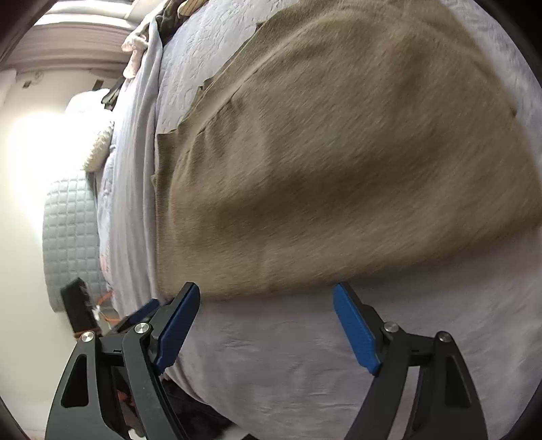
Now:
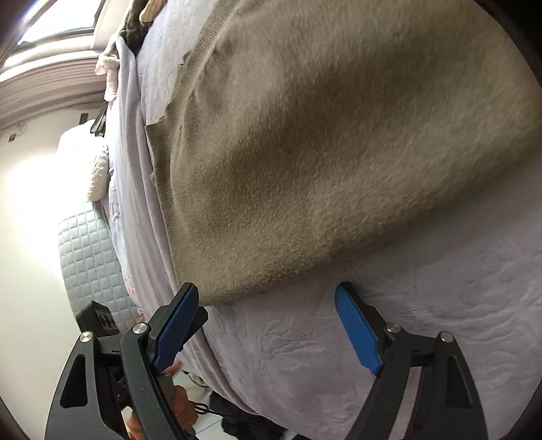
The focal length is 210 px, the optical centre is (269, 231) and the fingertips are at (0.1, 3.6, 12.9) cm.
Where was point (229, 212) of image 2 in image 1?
[211, 238]
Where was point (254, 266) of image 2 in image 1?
[221, 282]
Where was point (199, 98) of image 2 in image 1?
[208, 137]
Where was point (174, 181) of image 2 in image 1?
[173, 196]
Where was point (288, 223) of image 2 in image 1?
[247, 261]
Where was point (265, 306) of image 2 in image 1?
[223, 310]
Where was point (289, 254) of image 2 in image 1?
[244, 282]
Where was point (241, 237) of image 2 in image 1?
[216, 258]
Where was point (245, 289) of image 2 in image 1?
[211, 296]
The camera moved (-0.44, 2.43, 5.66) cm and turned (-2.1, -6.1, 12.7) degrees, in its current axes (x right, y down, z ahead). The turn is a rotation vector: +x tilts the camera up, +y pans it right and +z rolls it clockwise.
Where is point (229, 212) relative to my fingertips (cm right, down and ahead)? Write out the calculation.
In image 1: (211, 238)
Lens distortion: small
Corrected for the turn = (211, 238) rotated by (2.1, 6.1, -12.7) degrees = (236, 240)
Parallax in y = 240 - 212 = 28 px
Pixels from centre = 240 - 231 = 9 px
Depth = (focal length · move down - pixels from centre · move ahead) / parallax = (210 · 2.43 - 9 · 5.66) / 28 = (510.3 - 50.94) / 28 = 459.36 / 28 = 16.4 cm
Right of the camera = (x - centre x) · depth / focal length = (229 - 269) · 16.4 / 210 = -3.1 cm
Down from the camera = (y - centre y) · depth / focal length = (212 - 231) · 16.4 / 210 = -1.5 cm
From the fingertips = (right, down, depth) - fingertips = (-3.1, -1.5, 16.4) - (0.1, 3.6, 12.9) = (-3.2, -5.1, 3.5) cm
If I closed now, would that point be between the fingertips? no
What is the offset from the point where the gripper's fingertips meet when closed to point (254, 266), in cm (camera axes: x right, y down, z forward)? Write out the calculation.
In image 1: (221, 282)
Lens distortion: too large to triangulate
Estimated depth ≈ 14.1 cm
Right of the camera = (x - centre x) · depth / focal length = (254 - 269) · 14.1 / 210 = -1.0 cm
Down from the camera = (y - centre y) · depth / focal length = (266 - 231) · 14.1 / 210 = 2.4 cm
From the fingertips = (right, down, depth) - fingertips = (-1.0, 2.4, 14.1) - (0.1, 3.6, 12.9) = (-1.1, -1.2, 1.2) cm
If I closed now, would that point be between the fingertips? maybe
